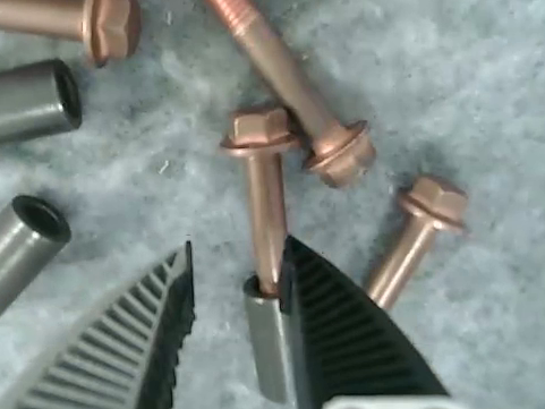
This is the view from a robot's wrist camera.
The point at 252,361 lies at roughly 15.6 cm from the camera.
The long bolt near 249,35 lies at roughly 11.7 cm from the camera.
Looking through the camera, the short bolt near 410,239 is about 14.0 cm away.
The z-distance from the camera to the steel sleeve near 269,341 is 14.4 cm.
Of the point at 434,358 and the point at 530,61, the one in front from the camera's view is the point at 530,61.
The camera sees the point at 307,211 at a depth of 14.3 cm.
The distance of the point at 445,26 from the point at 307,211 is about 5.7 cm.
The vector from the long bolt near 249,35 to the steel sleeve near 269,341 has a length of 8.1 cm.
